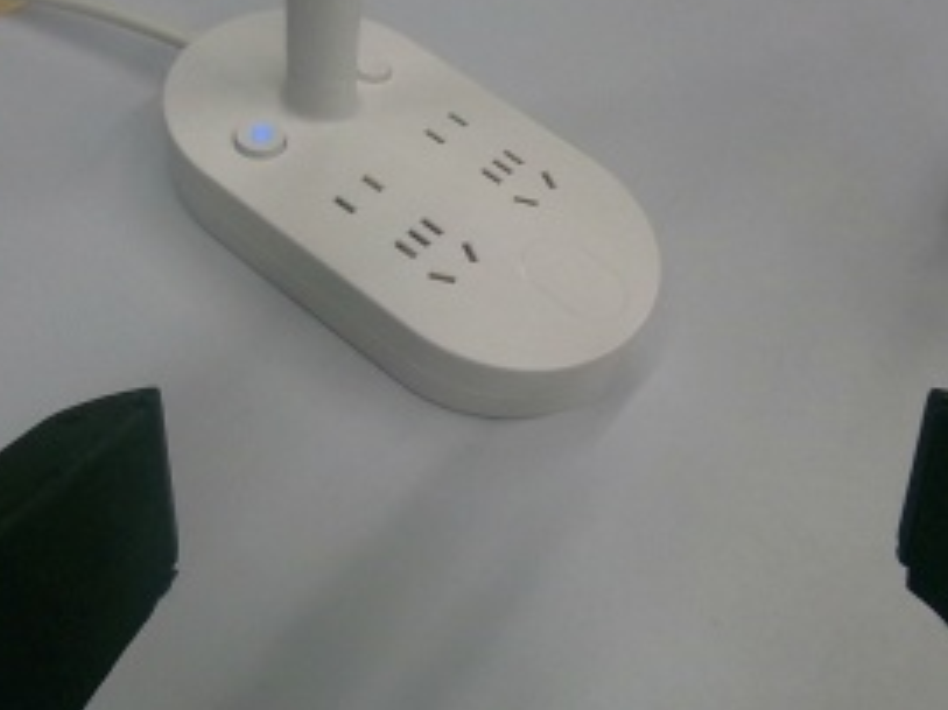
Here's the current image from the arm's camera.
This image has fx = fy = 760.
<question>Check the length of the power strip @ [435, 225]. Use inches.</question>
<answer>The maximum extent of the power strip @ [435, 225] is roughly 6.9 inches.</answer>
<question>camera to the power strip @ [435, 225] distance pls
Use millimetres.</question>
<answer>Seen from the camera, the power strip @ [435, 225] lies at a depth of 234 millimetres.</answer>
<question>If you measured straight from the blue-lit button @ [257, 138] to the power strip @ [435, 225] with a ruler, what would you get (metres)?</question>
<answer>The segment joining the blue-lit button @ [257, 138] and the power strip @ [435, 225] has a length of 0.062 metres.</answer>
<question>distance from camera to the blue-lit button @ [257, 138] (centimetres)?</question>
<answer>The estimated depth of the blue-lit button @ [257, 138] from the camera is 23.6 centimetres.</answer>
